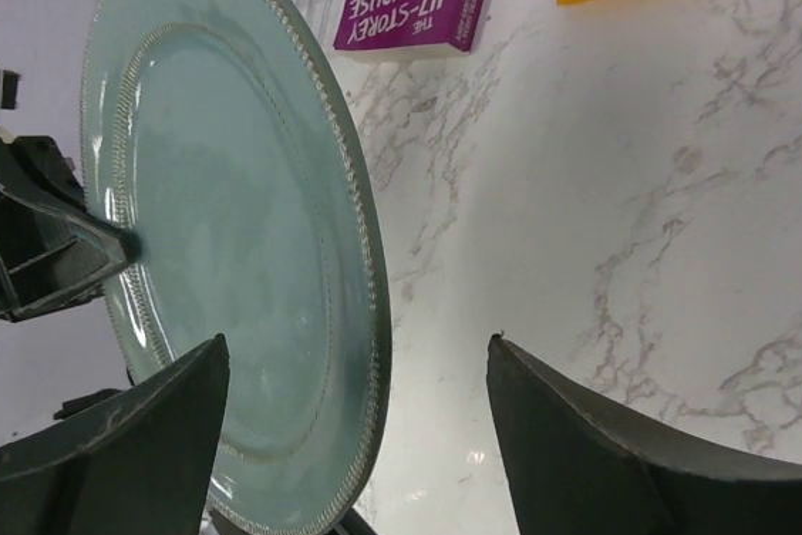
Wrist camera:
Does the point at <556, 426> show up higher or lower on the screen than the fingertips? Lower.
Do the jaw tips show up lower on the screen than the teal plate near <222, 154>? Yes.
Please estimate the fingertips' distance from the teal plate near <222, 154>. Approximately 3.6 inches.
